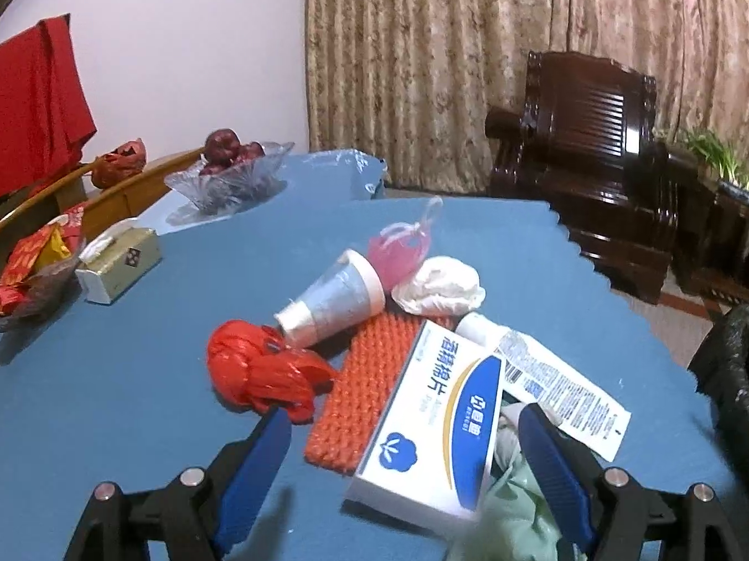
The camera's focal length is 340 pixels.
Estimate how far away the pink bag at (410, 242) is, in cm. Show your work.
Real size ≈ 3.4 cm
Edges: (395, 223), (424, 259)
Apparent size = √((424 − 395)² + (259 − 223)²) = 46 px
Depth = focal length × real size / apparent size = 340 × 3.4 / 46 = 25.1 cm
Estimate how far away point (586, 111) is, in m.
1.312
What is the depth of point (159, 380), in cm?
22.4
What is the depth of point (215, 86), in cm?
134.0
